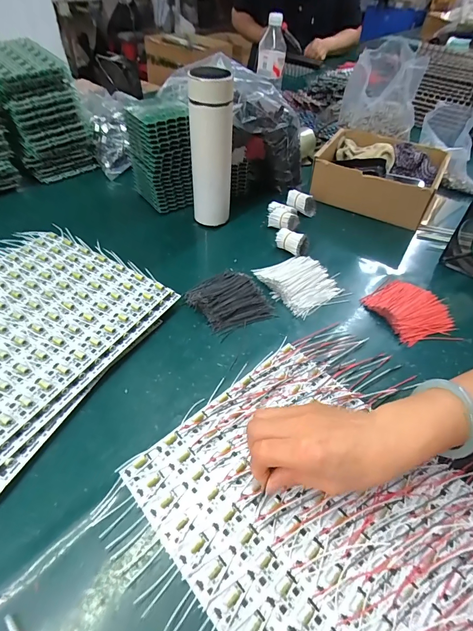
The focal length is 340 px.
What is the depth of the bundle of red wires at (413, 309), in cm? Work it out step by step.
Opposite edges: (390, 281), (446, 335)
True span ≈ 10.9 cm
Span in pixels = √((446 - 390)² + (335 - 281)²) = 78 px
Distance = focal length · true span / span in pixels = 340 · 10.9 / 78 = 47.5 cm
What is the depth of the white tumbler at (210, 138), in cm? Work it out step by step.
Opposite edges: (210, 67), (210, 227)
True span ≈ 25.4 cm
Span in pixels = 227 - 67 = 160 px
Distance = focal length · true span / span in pixels = 340 · 25.4 / 160 = 54.0 cm
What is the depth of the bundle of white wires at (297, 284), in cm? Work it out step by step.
Opposite edges: (257, 269), (304, 319)
True span ≈ 10.3 cm
Span in pixels = √((304 - 257)² + (319 - 269)²) = 69 px
Distance = focal length · true span / span in pixels = 340 · 10.3 / 69 = 50.8 cm
